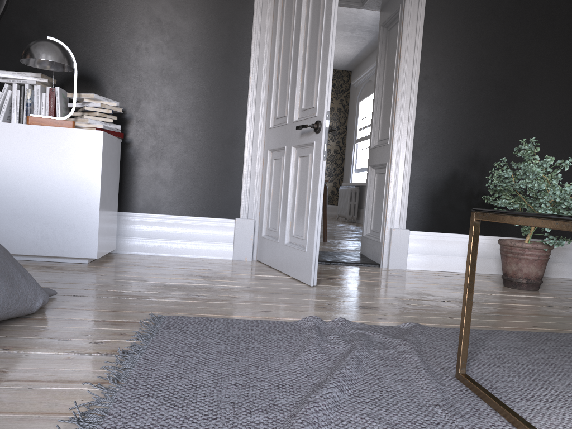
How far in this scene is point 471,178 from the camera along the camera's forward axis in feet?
13.9

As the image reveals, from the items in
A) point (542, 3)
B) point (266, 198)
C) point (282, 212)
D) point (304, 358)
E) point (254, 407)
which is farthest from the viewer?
point (542, 3)

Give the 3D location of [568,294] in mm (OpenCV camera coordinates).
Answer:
(1996, 496, 3495)

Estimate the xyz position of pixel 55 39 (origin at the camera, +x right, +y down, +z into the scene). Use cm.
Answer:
(-151, -121, 325)

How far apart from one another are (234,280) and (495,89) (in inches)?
110

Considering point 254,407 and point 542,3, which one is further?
point 542,3

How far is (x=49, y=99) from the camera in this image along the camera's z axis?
345 centimetres

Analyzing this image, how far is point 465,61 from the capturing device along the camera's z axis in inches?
163

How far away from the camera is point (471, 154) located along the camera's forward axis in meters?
4.21

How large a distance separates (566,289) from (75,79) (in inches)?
151

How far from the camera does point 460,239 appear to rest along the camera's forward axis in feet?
13.9

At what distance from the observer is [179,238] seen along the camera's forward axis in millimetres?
3951

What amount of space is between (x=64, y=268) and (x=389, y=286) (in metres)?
2.08

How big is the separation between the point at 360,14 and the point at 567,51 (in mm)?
5453

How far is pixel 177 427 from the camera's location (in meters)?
1.16

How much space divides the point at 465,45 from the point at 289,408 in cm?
376

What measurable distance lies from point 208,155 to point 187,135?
0.22 metres

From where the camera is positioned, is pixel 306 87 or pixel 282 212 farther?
pixel 282 212

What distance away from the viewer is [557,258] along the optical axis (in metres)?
4.35

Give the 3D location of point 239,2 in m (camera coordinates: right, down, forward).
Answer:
(-0.37, -1.75, 3.90)

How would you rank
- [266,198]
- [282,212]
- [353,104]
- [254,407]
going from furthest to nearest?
[353,104] → [266,198] → [282,212] → [254,407]

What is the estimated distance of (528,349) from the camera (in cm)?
201

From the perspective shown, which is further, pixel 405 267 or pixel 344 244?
pixel 344 244
